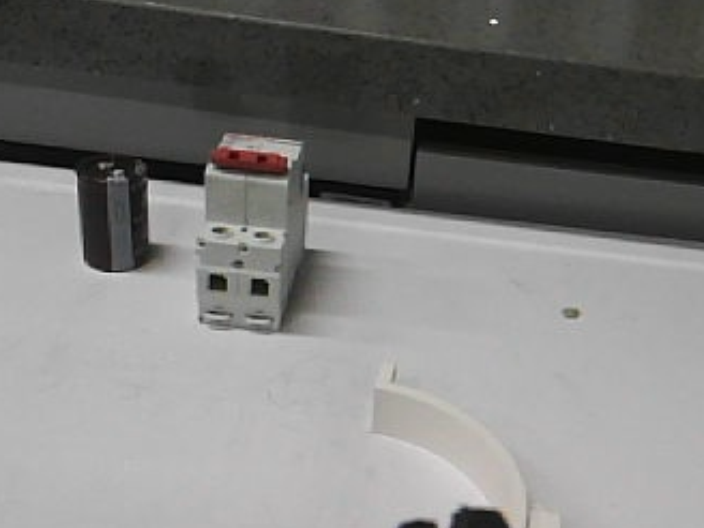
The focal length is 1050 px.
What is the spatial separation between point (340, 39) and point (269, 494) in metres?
0.244

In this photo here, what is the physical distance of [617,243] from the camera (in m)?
0.560

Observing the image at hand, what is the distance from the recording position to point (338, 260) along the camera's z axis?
1.713ft

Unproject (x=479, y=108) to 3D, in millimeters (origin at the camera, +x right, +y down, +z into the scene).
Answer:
(64, -77, 525)

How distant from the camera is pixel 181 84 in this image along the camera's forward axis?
552 mm

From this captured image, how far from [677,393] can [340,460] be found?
152 millimetres

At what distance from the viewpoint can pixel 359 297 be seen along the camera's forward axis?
493 millimetres

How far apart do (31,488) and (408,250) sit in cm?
23.3

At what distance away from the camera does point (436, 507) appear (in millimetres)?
368

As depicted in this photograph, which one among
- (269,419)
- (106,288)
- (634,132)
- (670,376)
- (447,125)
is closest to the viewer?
(269,419)

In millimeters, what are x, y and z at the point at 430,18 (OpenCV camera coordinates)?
(41, -127, 551)

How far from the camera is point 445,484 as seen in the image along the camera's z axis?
1.244ft

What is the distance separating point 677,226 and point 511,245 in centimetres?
9.1

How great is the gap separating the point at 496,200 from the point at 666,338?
0.420 feet

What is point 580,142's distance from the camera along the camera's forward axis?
553mm

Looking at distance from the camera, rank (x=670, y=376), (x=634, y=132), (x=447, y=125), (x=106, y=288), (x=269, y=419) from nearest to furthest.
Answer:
1. (x=269, y=419)
2. (x=670, y=376)
3. (x=106, y=288)
4. (x=634, y=132)
5. (x=447, y=125)

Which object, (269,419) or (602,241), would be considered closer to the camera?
(269,419)

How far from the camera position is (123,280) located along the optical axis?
49.2cm

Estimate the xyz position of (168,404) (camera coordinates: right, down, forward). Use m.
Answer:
(-0.070, 0.054, 0.412)

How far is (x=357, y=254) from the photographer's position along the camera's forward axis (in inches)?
20.79

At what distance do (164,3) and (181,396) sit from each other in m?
0.217

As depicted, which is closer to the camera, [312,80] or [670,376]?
[670,376]

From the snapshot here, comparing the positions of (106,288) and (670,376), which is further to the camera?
(106,288)
